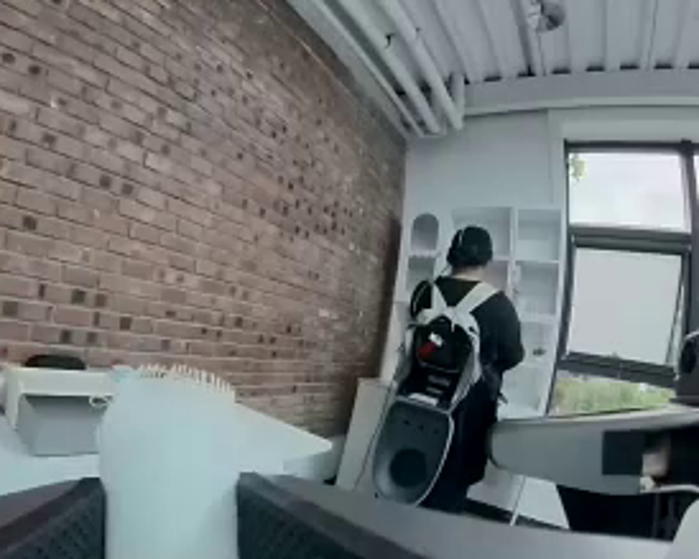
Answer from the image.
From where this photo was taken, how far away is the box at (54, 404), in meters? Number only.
0.500
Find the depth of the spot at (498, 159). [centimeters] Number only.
289.6
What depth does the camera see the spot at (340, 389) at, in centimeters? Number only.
242.0
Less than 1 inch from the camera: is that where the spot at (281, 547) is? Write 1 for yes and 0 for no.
0
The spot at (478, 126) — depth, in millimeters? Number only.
2994
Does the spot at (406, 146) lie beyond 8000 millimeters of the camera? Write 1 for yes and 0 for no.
0
